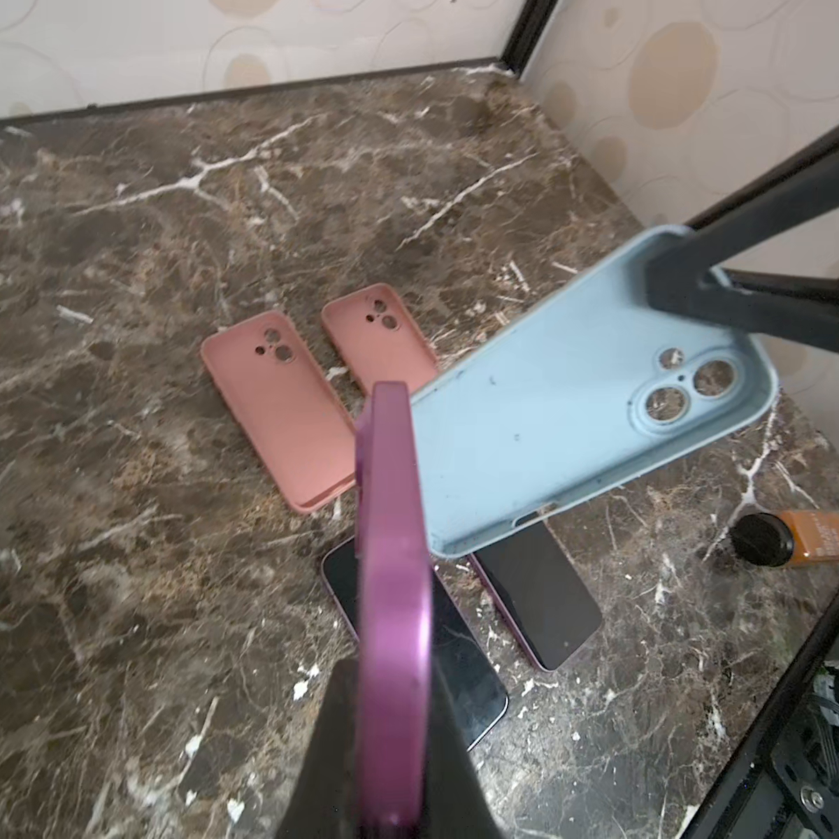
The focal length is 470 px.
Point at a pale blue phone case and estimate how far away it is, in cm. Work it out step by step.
Pixel: (538, 429)
Edges: (529, 312), (615, 486)
Span in pixels = √((615 − 529)² + (486 − 312)²) = 194 px
True span ≈ 7.6 cm
Distance from the camera = focal length × true span ÷ span in pixels = 470 × 7.6 ÷ 194 = 18.4 cm
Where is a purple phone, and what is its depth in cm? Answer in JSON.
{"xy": [394, 575], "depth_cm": 5.3}
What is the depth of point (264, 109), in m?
0.497
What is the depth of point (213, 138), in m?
0.460
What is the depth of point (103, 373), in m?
0.338
